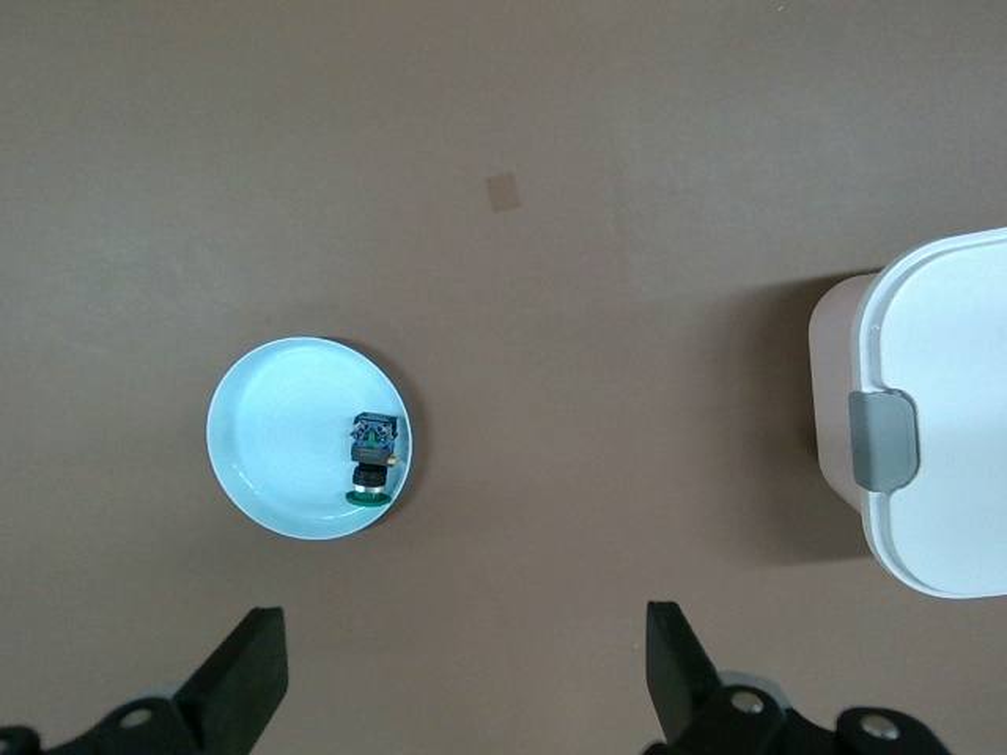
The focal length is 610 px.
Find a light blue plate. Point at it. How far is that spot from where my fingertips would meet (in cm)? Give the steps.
Where the fingertips would meet: at (470, 614), depth: about 16.4 cm
Light blue plate: at (285, 408), depth: about 55.2 cm
Forward = object depth - fingertip depth = 55.2 - 16.4 = 38.8 cm
Right of the fingertips: about -19.2 cm
Down from the fingertips: about -4.1 cm
Total distance = sqrt(forward^2 + right^2 + down^2) = sqrt(38.8^2 + (-19.2)^2 + (-4.1)^2) = 43.5 cm
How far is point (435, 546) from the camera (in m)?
0.567
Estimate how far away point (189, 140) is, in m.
0.521
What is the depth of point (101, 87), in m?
0.518
